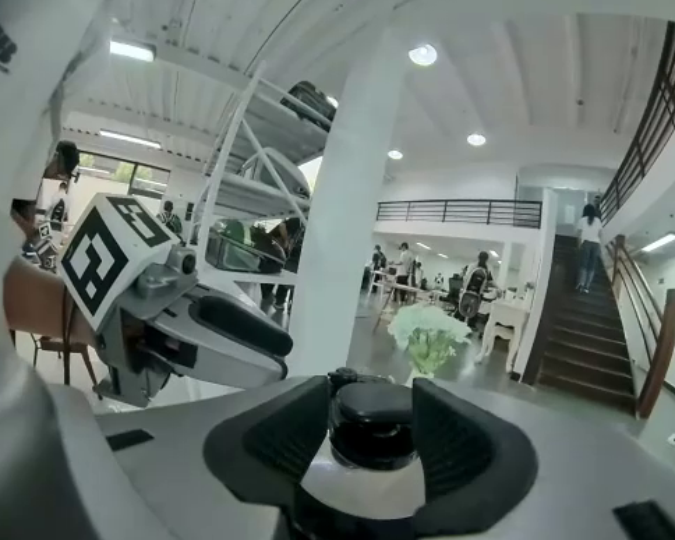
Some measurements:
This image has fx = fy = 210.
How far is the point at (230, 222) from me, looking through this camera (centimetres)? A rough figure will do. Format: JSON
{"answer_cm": 99}
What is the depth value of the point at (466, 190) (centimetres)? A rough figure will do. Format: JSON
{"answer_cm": 560}
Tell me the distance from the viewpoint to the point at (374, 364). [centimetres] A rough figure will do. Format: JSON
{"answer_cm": 202}
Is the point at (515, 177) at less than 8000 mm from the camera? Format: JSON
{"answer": true}
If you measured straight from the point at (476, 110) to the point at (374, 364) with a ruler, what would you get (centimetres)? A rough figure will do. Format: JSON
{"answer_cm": 624}
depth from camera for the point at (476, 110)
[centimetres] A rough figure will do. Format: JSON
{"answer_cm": 393}
